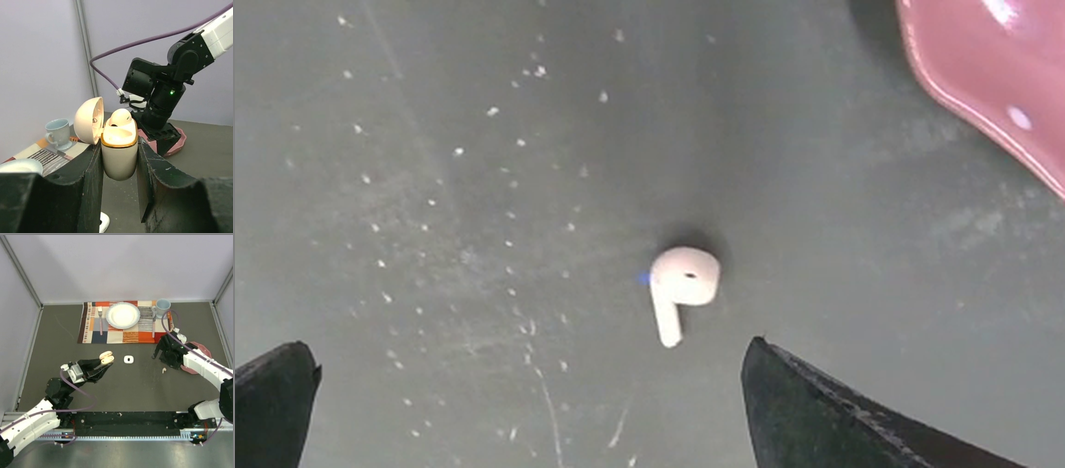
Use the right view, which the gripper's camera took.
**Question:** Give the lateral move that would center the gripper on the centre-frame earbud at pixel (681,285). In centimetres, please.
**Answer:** That's 4.0 centimetres right.

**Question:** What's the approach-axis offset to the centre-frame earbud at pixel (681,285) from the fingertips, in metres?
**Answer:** Still 0.036 metres.

